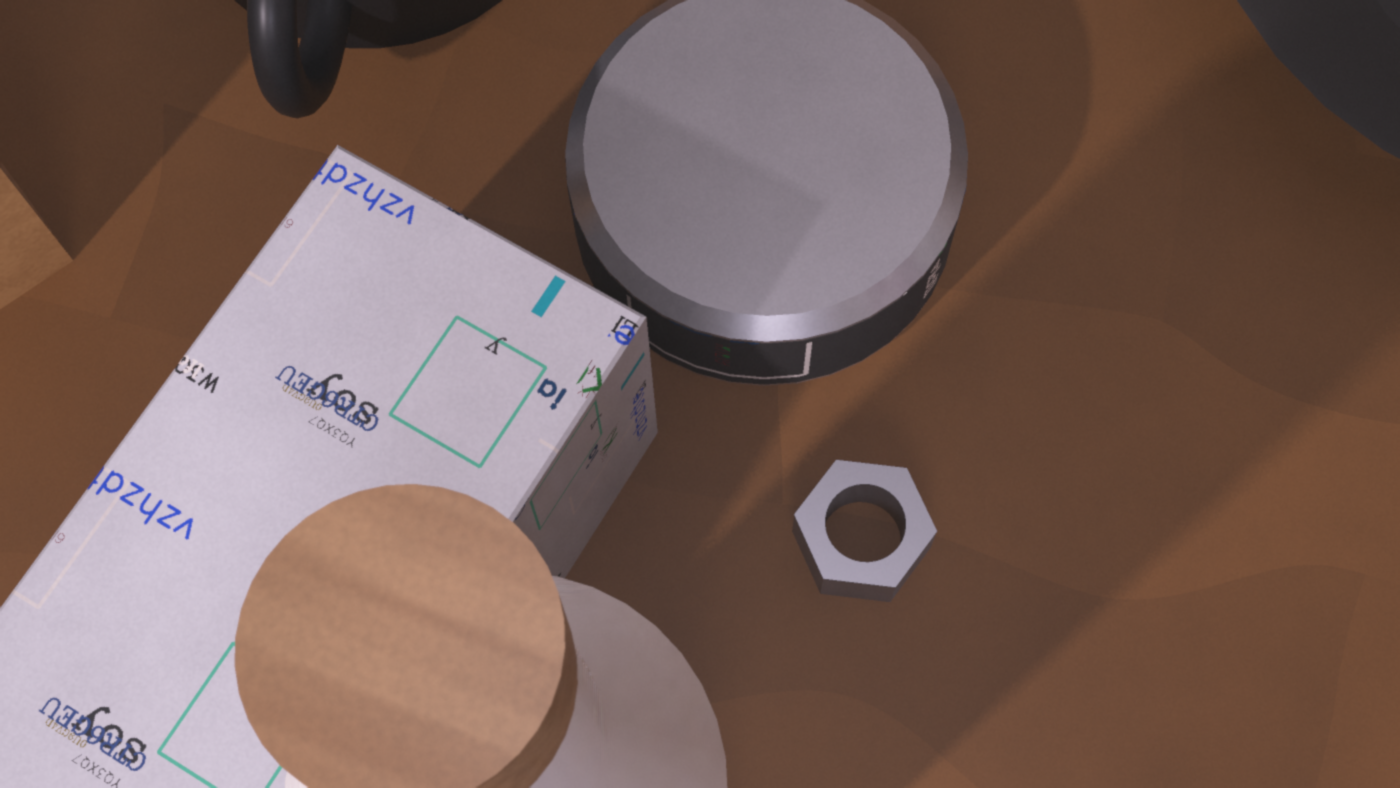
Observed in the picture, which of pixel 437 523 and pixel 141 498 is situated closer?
pixel 437 523

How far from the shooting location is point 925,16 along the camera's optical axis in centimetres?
46.1

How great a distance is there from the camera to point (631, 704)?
0.239 metres

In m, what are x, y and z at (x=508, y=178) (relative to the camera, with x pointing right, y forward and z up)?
(-0.044, 0.449, 0.049)

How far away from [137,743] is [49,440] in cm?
11.4

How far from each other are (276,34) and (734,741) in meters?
0.171

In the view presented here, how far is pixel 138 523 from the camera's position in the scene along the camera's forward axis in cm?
35.0

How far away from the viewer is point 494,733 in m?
0.176

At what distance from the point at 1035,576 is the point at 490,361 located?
131 millimetres

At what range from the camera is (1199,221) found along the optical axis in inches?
17.45

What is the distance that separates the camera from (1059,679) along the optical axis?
1.343ft

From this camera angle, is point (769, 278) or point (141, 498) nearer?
point (141, 498)

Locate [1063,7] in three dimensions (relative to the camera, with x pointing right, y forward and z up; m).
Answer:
(0.085, 0.462, 0.091)

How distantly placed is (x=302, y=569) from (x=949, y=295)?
27.6cm

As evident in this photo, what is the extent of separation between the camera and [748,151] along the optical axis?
1.350ft

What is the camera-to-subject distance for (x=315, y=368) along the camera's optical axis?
35.9 cm

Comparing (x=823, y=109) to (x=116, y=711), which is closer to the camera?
(x=116, y=711)
